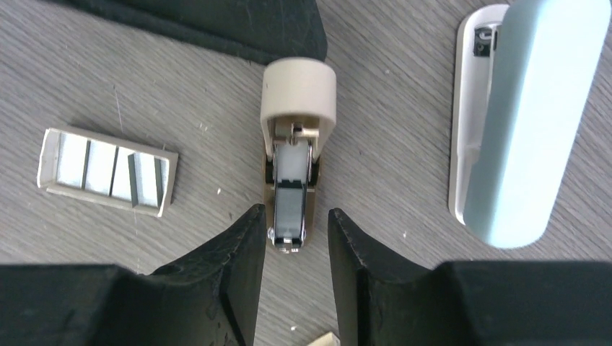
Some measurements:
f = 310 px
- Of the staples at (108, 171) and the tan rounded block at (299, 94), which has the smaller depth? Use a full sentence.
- Of the staples at (108, 171) and the tan rounded block at (299, 94), the camera is closer to the tan rounded block.
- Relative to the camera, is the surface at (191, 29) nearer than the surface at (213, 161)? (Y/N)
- Y
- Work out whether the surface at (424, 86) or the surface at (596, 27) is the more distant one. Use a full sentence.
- Comparing the surface at (424, 86) with the surface at (596, 27), the object at greater depth is the surface at (424, 86).
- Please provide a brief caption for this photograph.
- Gripper above small items on wood
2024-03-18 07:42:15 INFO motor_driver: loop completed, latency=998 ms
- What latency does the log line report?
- The reported latency is 998 ms.
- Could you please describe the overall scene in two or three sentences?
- Several small items rest on a grey-brown, wood-grained surface, seen from above. A tan and silver device that resembles a stapler stands in the middle, with a shallow pale box of silvery strips to the left and a light blue and white object to the right. Dark material lies along the top, and the black fingers of a gripper reach in from the bottom.
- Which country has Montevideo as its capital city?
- Uruguay
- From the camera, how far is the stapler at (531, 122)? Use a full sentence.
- From where the picture was taken, the stapler at (531, 122) is about 4.5 inches away.
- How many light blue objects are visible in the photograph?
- One
